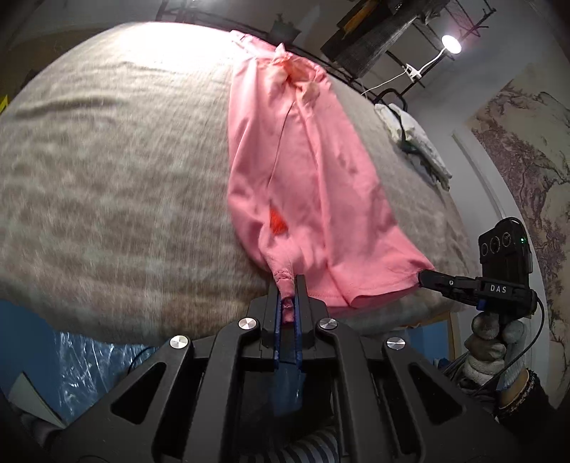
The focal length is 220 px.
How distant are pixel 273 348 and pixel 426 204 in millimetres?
444

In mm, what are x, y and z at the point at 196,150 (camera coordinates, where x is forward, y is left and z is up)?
(170, 76, 65)

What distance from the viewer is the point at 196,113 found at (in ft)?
0.62

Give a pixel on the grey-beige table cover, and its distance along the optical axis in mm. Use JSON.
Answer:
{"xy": [107, 160], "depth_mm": 124}

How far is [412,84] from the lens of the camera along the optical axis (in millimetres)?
992

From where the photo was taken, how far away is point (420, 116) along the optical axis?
1.29 meters

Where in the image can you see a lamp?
(451, 45)

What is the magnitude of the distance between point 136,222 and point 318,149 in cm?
21.2

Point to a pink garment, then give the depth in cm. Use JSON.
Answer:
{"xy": [306, 185], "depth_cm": 22.0}

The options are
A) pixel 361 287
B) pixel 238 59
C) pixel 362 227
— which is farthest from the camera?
pixel 238 59

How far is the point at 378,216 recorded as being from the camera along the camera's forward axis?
9.83 inches

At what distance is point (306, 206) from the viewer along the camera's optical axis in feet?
0.67

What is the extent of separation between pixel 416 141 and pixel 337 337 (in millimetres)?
542

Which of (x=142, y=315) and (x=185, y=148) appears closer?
(x=142, y=315)

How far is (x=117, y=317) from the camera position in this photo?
0.09 metres

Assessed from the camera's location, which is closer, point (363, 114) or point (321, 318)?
point (321, 318)

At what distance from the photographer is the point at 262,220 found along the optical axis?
0.538 ft

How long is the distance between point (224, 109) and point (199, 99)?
0.106 ft

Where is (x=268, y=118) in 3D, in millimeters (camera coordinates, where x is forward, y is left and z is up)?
(241, 21, 128)

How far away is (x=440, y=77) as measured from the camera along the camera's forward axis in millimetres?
1094
